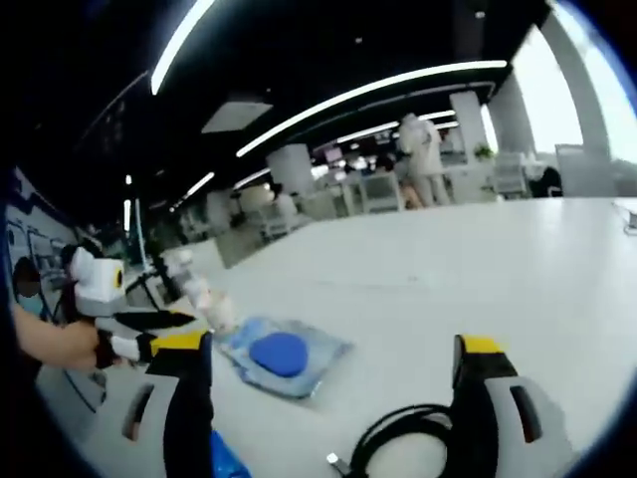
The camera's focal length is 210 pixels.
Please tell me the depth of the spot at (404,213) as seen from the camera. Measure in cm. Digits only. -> 86.3
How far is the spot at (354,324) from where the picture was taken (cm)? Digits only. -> 31.1
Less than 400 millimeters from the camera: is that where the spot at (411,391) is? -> Yes.
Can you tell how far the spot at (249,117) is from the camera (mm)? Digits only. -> 2921
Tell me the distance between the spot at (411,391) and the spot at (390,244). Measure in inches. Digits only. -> 17.7
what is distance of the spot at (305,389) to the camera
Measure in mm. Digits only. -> 192
